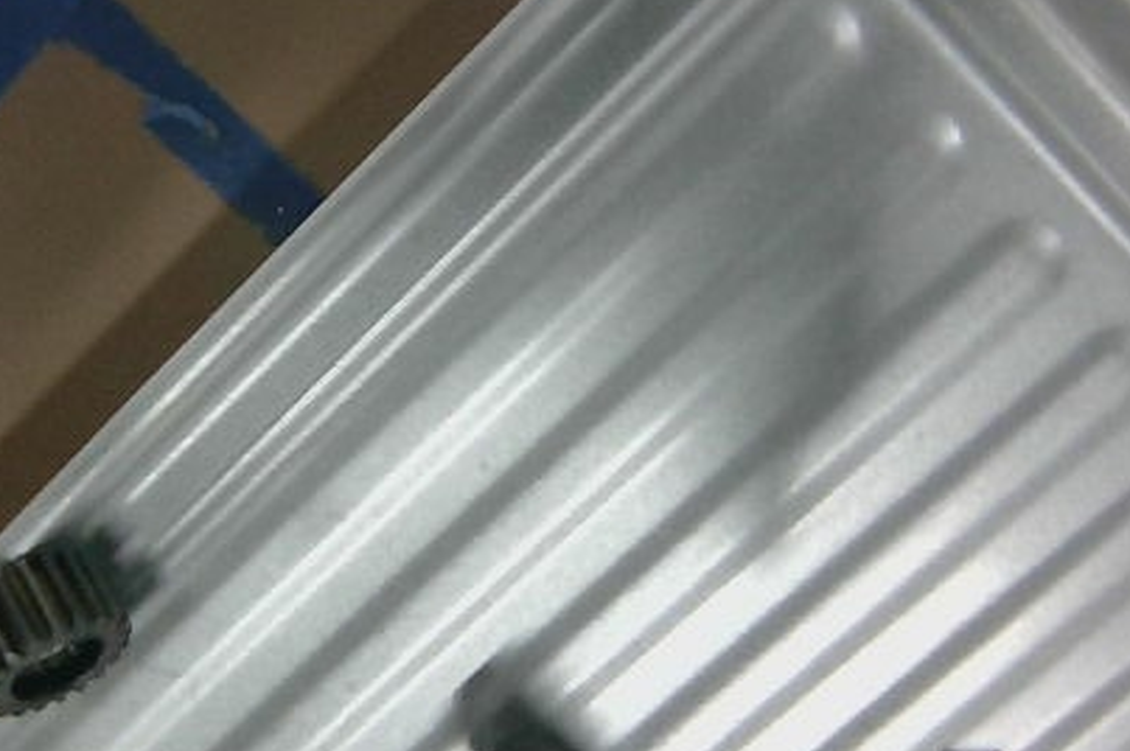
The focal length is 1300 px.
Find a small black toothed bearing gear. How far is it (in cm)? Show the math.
Location: (40, 626)
Endpoints: (9, 559), (73, 686)
Apparent span = √((73 − 9)² + (686 − 559)²) = 142 px
Actual span ≈ 2.0 cm
Distance from the camera = focal length × actual span / apparent span = 1300 × 2.0 / 142 = 18.3 cm
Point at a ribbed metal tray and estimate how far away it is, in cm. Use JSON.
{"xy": [800, 362], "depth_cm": 17.3}
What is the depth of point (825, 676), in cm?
18.1
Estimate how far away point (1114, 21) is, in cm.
15.7
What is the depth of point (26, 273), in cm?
17.5
